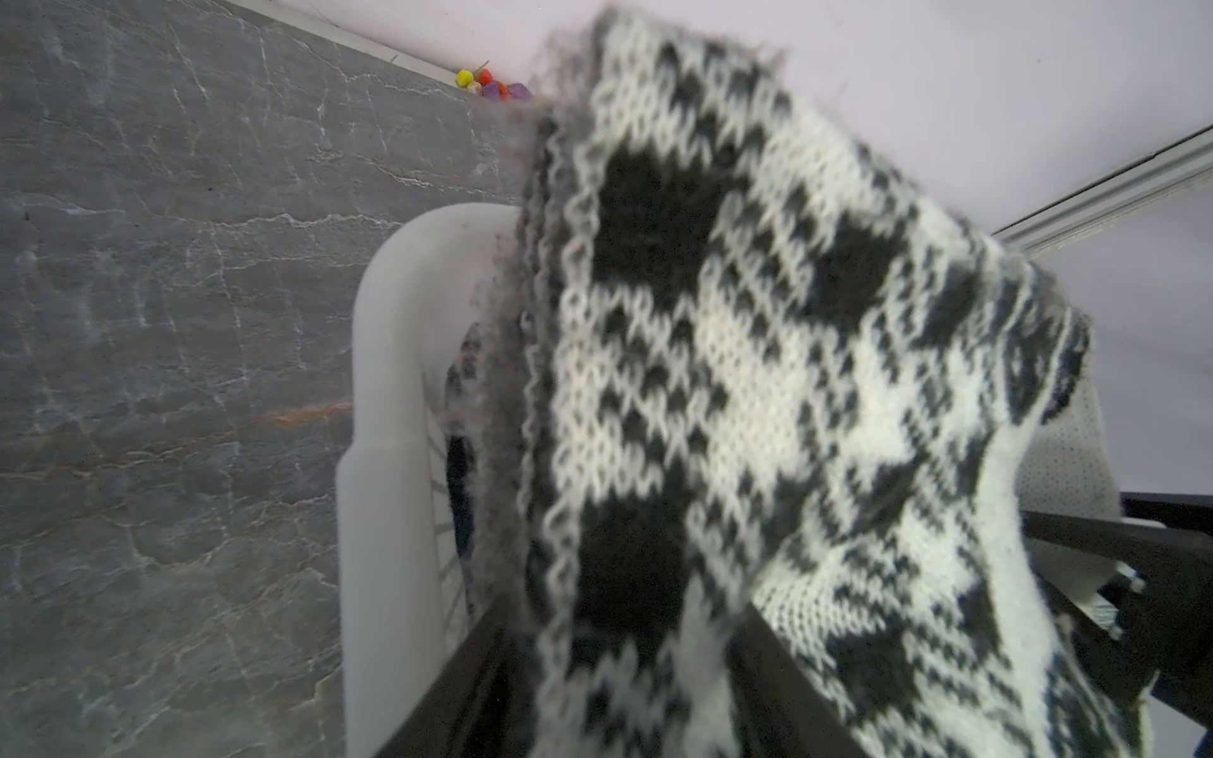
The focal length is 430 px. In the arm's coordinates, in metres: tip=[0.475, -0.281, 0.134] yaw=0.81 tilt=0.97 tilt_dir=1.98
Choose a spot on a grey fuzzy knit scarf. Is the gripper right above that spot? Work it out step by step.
Grey fuzzy knit scarf: pixel (785, 388)
Going straight down, the gripper lands at: (479, 589)
Offset right in the picture ~ 0.008 m
Offset up in the picture ~ 0.037 m
Picture right, in the arm's axes = (cos(yaw), sin(yaw)) = (cos(0.81), sin(0.81)) = (0.689, 0.724)
Picture up, in the arm's axes = (-sin(yaw), cos(yaw)) = (-0.724, 0.689)
Move = offset right * picture right + offset up * picture up = 0.008 * (0.689, 0.724) + 0.037 * (-0.724, 0.689) = (-0.021, 0.031) m
New position = tip + move = (0.475, -0.281) + (-0.021, 0.031) = (0.454, -0.250) m
Length of the move = sqrt((-0.021)**2 + 0.031**2) = 0.037 m
Lined up (within 0.02 m)? 0.037 >= 0.02, so no
